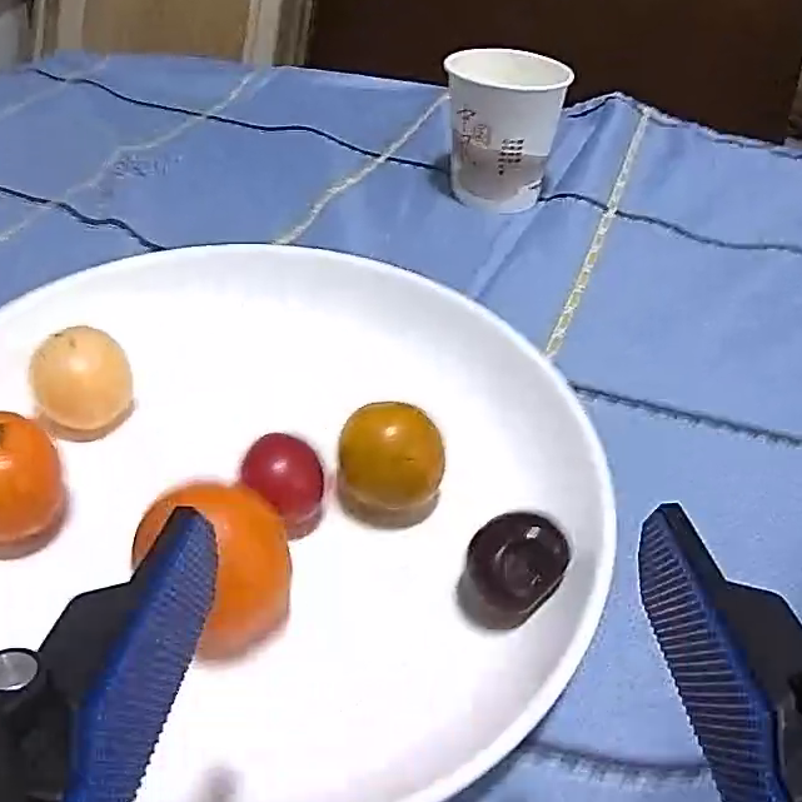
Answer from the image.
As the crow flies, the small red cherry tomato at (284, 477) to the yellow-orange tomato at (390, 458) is 3 centimeters.
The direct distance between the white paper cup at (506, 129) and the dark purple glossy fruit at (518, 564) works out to 27 centimeters.
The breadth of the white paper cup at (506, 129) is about 6 centimeters.
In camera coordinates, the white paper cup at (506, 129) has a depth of 42 centimeters.
